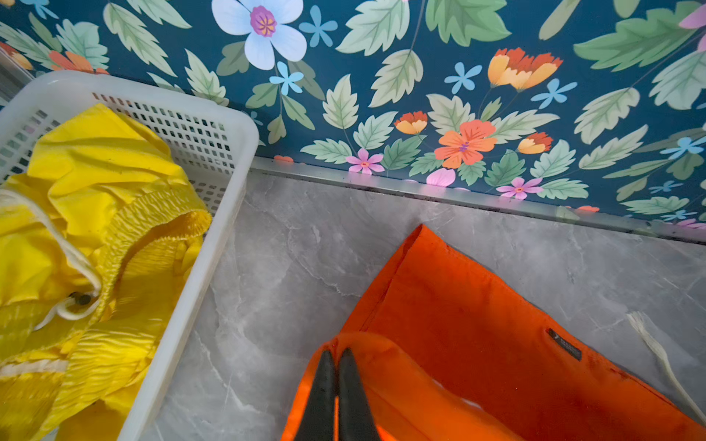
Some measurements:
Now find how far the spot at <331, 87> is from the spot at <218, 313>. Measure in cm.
28.3 cm.
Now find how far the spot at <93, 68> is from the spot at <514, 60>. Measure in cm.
46.9 cm.
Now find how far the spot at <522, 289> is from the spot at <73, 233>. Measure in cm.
51.4 cm.
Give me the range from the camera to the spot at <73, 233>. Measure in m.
0.226 m.
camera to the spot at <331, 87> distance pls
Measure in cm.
28.1 cm.
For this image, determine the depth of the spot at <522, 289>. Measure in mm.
336 mm.
